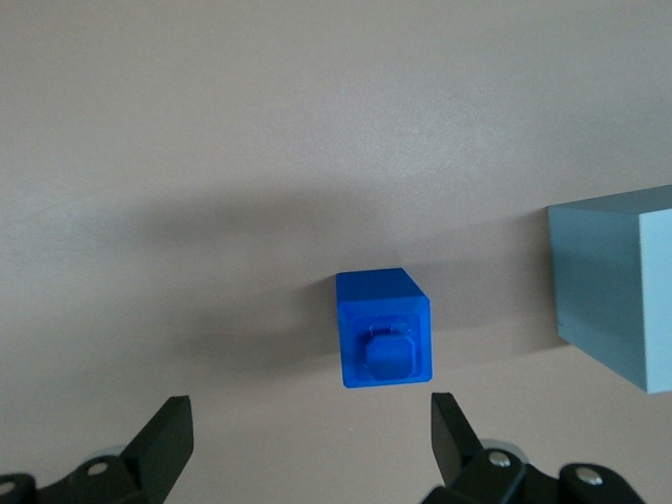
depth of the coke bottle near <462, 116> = can't see any coke bottle
